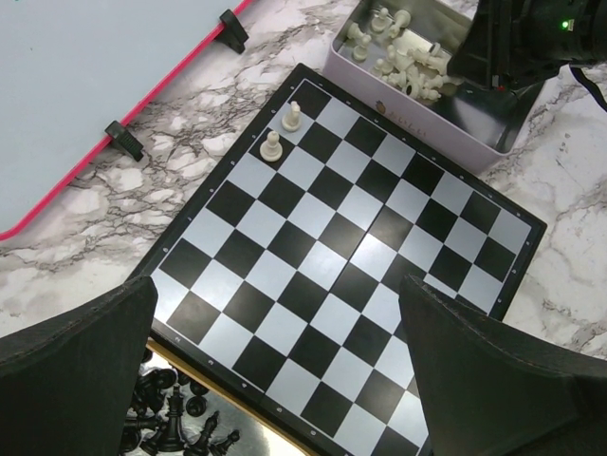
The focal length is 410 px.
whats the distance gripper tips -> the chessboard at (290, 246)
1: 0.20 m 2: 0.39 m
1: 0.20 m
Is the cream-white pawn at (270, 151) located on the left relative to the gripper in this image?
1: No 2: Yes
2: Yes
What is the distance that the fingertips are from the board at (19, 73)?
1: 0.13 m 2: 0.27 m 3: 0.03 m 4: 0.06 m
2: 0.27 m
